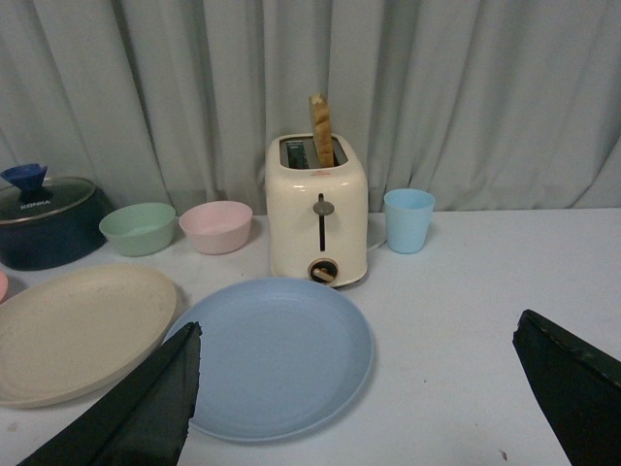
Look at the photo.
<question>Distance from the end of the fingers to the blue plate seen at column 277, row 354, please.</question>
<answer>34.6 centimetres.</answer>
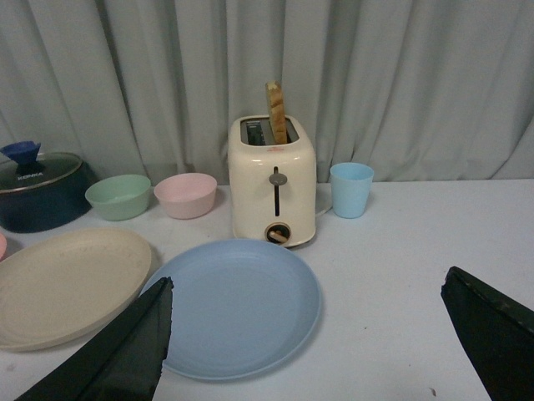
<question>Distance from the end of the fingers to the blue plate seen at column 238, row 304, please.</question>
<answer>34.7 centimetres.</answer>
